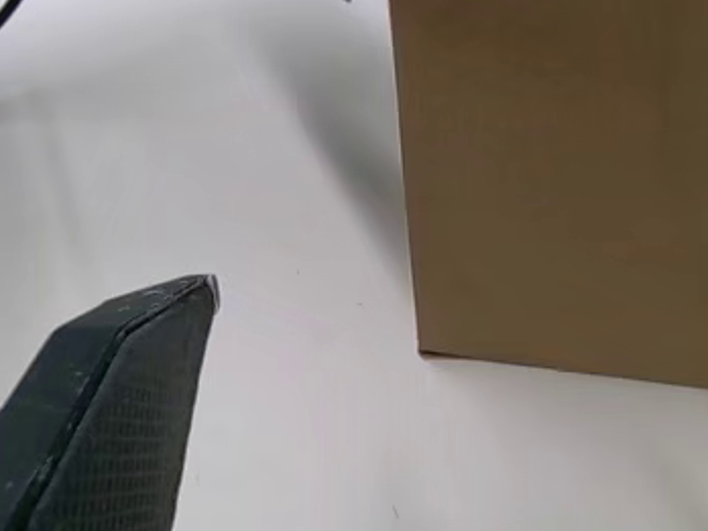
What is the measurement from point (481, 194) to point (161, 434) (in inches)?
5.45

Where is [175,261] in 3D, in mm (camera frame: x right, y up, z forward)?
(-66, 2, 307)

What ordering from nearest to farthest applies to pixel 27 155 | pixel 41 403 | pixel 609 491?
pixel 41 403 → pixel 609 491 → pixel 27 155

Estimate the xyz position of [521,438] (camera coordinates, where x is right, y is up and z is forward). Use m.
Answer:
(0.053, -0.054, 0.251)

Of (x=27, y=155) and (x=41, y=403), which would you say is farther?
(x=27, y=155)

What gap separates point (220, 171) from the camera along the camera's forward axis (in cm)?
33.4

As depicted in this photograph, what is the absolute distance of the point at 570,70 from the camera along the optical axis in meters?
0.17

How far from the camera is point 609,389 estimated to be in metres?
0.26

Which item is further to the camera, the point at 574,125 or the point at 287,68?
the point at 287,68

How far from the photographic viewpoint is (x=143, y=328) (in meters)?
0.08

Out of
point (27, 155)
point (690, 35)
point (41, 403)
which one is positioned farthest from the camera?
point (27, 155)

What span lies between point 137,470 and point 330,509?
0.573 feet

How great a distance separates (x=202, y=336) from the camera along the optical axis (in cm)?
10.2

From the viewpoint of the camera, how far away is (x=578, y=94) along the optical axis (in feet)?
0.58

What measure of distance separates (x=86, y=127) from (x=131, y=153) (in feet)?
0.09

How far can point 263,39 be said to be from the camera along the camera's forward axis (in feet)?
1.25

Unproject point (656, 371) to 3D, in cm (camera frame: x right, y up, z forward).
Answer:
(9.6, -3.4, 25.1)

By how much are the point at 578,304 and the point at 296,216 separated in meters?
0.12

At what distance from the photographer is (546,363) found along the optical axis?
0.857 ft

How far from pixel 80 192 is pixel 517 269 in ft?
0.63

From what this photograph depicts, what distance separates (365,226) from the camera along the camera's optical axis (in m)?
0.31

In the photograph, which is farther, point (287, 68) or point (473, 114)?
point (287, 68)
